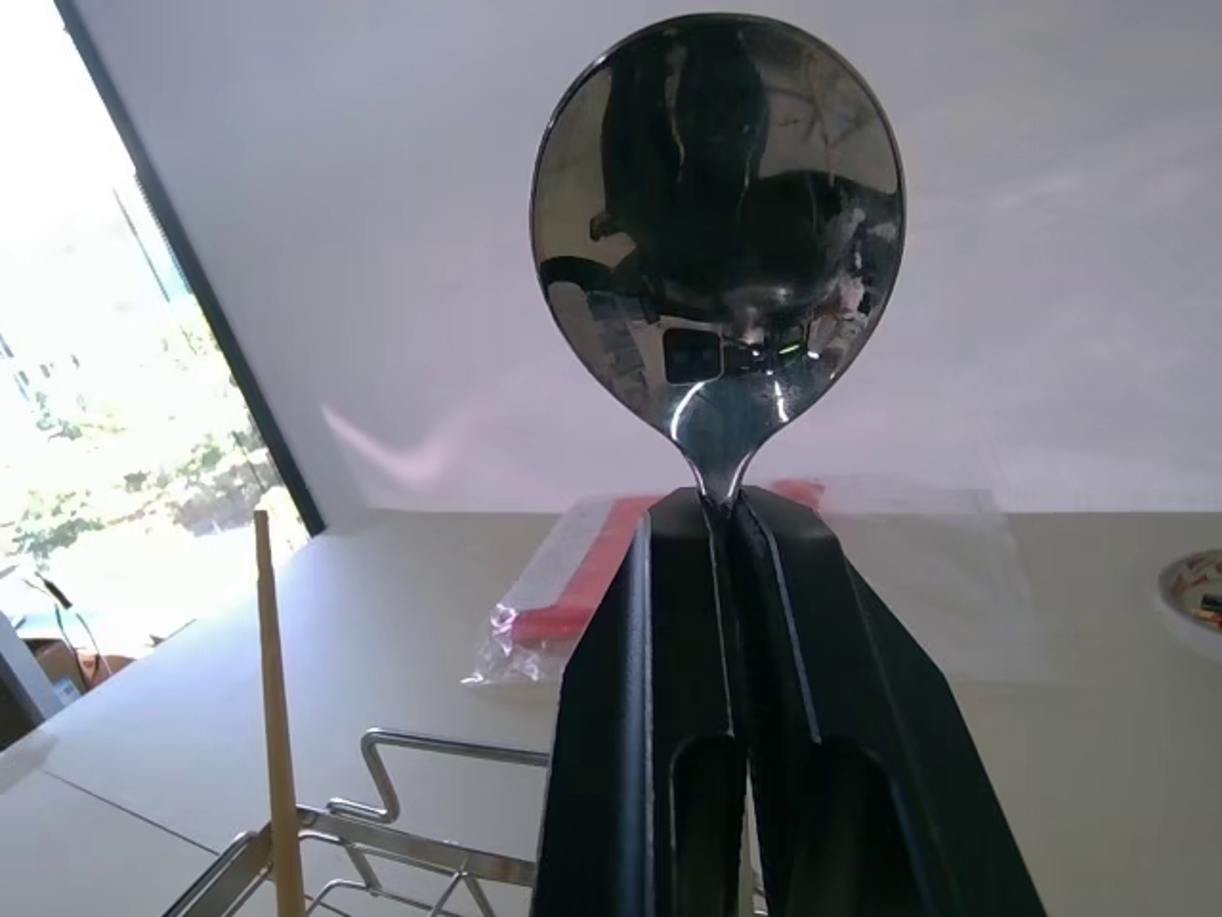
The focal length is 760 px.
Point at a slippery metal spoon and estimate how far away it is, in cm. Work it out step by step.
Pixel: (718, 230)
Opposite edges: (578, 361), (860, 78)
Apparent size = sqrt((860 - 578)**2 + (361 - 78)**2) = 400 px
Actual size ~ 5.0 cm
Distance = focal length * actual size / apparent size = 760 * 5.0 / 400 = 9.5 cm
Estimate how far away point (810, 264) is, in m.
0.099
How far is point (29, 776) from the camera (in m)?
0.607
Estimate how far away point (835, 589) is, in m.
0.071
